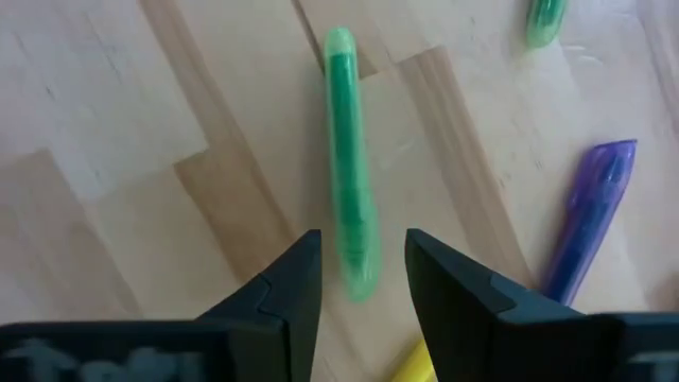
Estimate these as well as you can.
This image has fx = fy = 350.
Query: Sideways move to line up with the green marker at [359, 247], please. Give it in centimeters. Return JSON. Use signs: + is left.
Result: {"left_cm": 0.3}
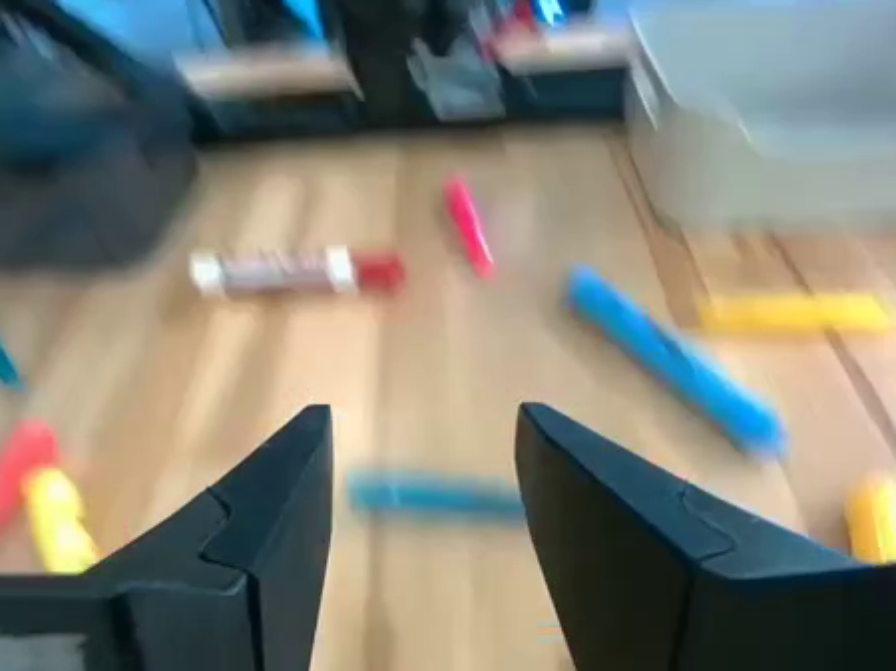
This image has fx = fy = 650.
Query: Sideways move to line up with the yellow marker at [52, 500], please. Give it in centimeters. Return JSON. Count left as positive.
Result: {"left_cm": 15.2}
